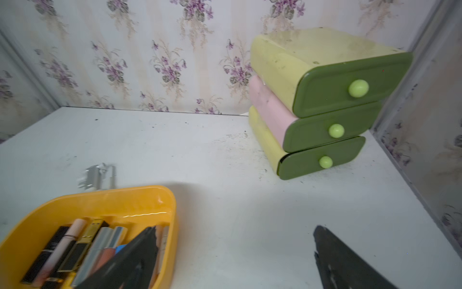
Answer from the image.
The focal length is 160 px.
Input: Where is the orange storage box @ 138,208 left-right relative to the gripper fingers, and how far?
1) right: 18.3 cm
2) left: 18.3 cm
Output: 2) left: 18.3 cm
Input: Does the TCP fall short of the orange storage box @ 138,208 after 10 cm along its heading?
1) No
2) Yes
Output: 2) Yes
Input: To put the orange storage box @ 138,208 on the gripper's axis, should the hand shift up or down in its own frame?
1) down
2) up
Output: 1) down
